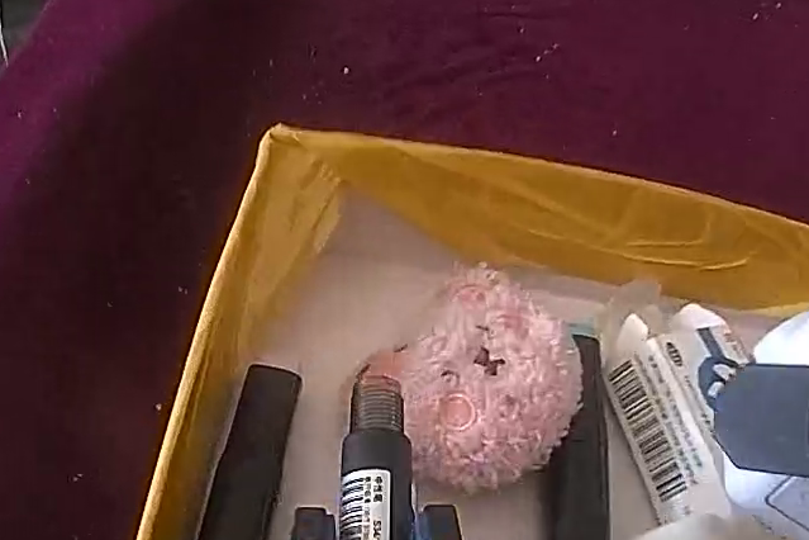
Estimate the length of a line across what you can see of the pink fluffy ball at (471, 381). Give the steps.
True size ≈ 3.9 cm
Endpoints: (424, 333), (548, 458)
Size in the image = √((548 − 424)² + (458 − 333)²) = 176 px
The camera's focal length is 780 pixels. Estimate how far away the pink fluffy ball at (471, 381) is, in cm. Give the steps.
Depth = focal length × true size / size in the image = 780 × 3.9 / 176 = 17.3 cm
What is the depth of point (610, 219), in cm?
19.4
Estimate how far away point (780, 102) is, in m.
0.294
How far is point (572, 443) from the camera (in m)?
0.174
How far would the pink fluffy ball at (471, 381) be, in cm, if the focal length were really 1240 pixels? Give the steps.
Depth = focal length × true size / size in the image = 1240 × 3.9 / 176 = 27.5 cm
